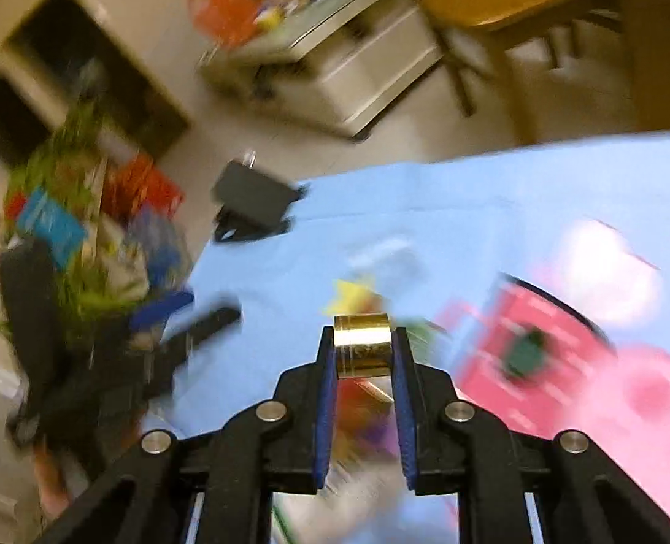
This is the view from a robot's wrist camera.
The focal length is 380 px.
What's the depth to the spot at x=70, y=233, in cm? Answer: Depth: 76.8 cm.
Is distance camera to the spot at x=78, y=66 smaller than 600 cm? Answer: yes
What's the range from the camera to the spot at x=594, y=430, in cm? Answer: 15.1 cm or so.
how far the spot at x=527, y=335 from the spot at x=594, y=430
In cm, please. Answer: It's about 7.2 cm.
which is nearer, the spot at x=580, y=374 or the spot at x=527, y=335 Answer: It's the spot at x=580, y=374.
What's the spatial distance between the spot at x=70, y=233 and the spot at x=605, y=322, in cm? Answer: ~101.5 cm
